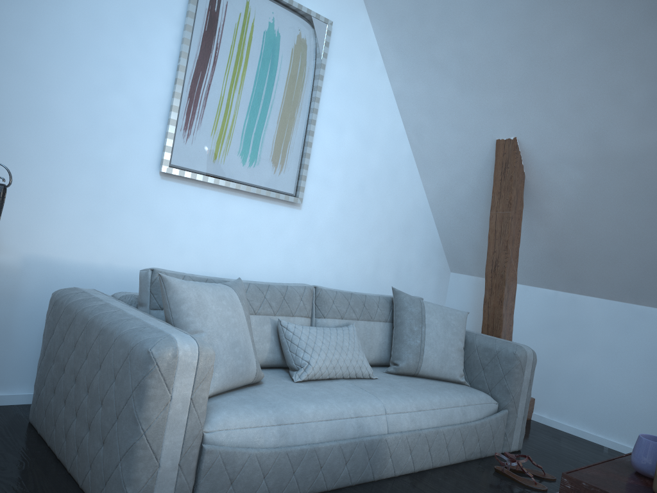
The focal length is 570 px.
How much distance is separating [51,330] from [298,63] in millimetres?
2093

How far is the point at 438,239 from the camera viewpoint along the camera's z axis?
4659 mm

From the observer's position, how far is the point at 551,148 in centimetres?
349

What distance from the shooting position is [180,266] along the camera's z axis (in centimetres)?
317

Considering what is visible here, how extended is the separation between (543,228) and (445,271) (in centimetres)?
107

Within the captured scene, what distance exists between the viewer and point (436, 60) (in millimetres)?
3708

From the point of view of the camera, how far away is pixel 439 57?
12.1ft

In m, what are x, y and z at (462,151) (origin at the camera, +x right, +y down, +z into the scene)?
(0.94, -0.67, 3.98)

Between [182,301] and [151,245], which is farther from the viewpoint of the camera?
[151,245]

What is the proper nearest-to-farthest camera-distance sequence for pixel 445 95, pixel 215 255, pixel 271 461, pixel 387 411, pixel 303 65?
pixel 271 461, pixel 387 411, pixel 215 255, pixel 303 65, pixel 445 95

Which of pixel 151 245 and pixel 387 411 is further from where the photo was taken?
pixel 151 245

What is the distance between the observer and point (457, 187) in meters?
4.21

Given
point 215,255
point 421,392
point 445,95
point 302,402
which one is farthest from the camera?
point 445,95

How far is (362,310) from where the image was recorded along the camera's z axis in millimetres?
3236

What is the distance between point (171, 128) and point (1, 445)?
1.67m

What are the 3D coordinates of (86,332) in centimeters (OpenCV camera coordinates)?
(-90, 32, 211)

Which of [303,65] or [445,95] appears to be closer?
[303,65]

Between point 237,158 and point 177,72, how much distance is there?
0.57m

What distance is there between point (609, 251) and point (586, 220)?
25 cm

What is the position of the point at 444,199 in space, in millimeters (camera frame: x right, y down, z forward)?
(892, -358, 4384)

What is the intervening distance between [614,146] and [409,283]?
182cm

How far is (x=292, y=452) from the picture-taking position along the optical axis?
215 centimetres

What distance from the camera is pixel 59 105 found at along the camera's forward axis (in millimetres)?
2677
